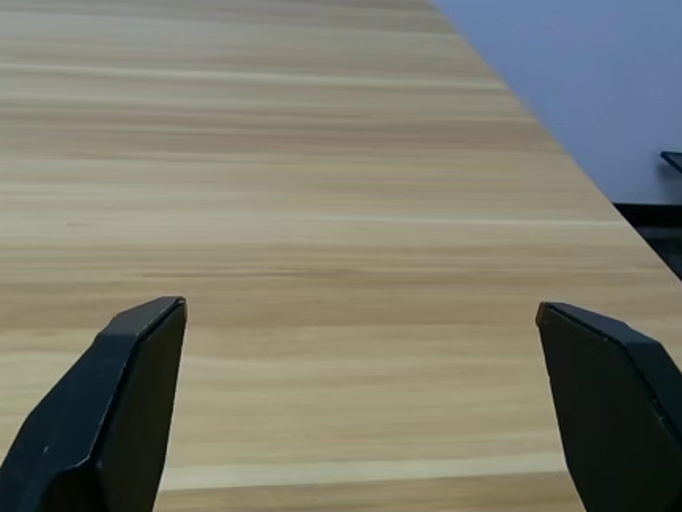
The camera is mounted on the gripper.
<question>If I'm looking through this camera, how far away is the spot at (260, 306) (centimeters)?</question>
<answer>28.0</answer>
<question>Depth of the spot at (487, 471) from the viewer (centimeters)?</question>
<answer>22.4</answer>
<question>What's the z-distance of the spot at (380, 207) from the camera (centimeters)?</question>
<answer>35.6</answer>
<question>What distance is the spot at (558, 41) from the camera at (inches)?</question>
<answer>52.3</answer>
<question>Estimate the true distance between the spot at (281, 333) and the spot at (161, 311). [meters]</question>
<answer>0.157</answer>
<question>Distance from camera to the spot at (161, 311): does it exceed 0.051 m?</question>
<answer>yes</answer>
